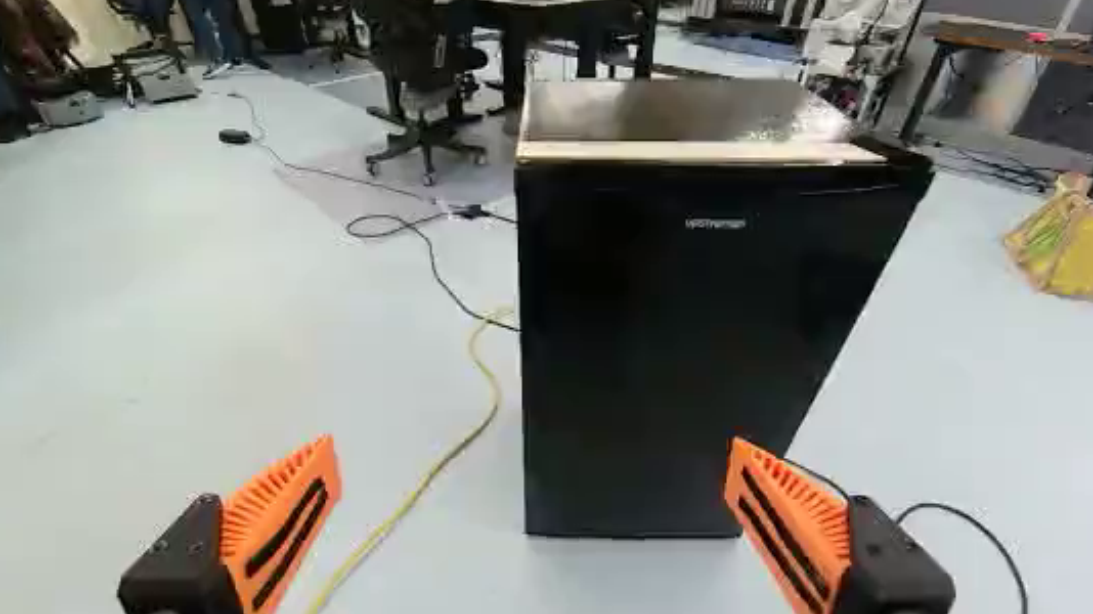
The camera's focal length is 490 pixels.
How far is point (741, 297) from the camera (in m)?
0.627
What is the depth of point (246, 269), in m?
1.881
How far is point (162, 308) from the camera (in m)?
1.697
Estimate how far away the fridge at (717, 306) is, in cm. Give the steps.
True size ≈ 45.1 cm
Opposite edges: (518, 306), (864, 306)
Size in the image = 864 - 518 = 346 px
Depth = focal length · true size / size in the image = 490 · 45.1 / 346 = 63.9 cm
